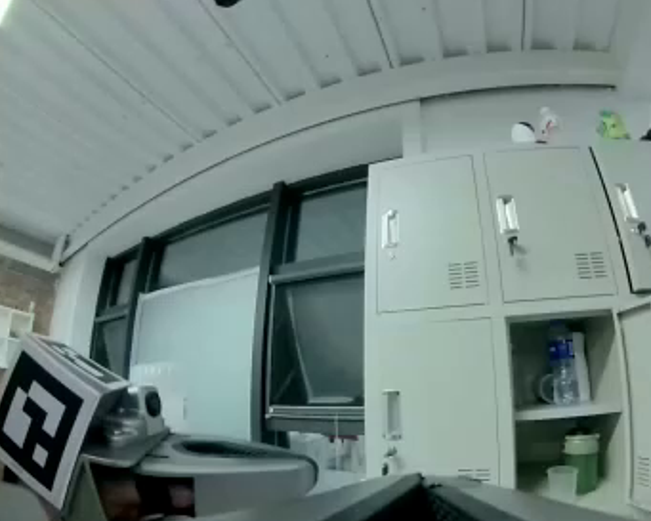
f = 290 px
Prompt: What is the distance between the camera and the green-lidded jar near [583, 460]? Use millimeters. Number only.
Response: 346

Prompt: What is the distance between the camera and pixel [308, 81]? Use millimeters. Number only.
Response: 1762

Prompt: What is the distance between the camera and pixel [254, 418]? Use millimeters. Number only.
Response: 1493

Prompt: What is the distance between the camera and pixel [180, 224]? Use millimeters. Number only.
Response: 2758

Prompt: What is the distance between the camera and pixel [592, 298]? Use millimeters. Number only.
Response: 422

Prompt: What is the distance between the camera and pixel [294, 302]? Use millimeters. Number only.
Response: 1764

